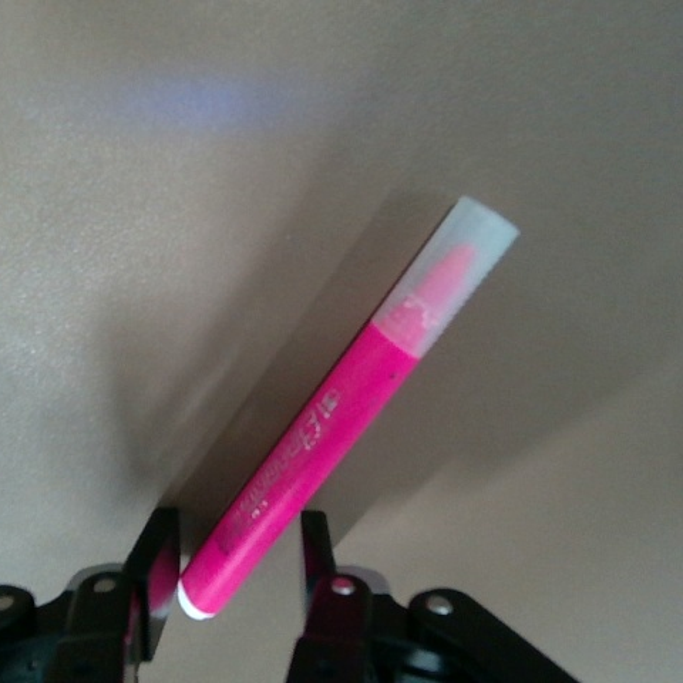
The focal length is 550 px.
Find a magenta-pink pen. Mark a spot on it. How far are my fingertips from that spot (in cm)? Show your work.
Where the fingertips would meet: at (243, 544), depth ≈ 16.4 cm
Magenta-pink pen: at (473, 235), depth ≈ 12.5 cm
Forward = object depth − fingertip depth = 12.5 − 16.4 = -3.9 cm
Right of the fingertips ≈ 5.5 cm
Down from the fingertips ≈ -8.4 cm
Total distance = √(forward² + right² + down²) = √((-3.9)² + 5.5² + (-8.4)²) = 10.8 cm
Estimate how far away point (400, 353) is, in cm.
12.9
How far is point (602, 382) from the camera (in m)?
0.146
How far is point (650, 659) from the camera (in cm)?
18.7
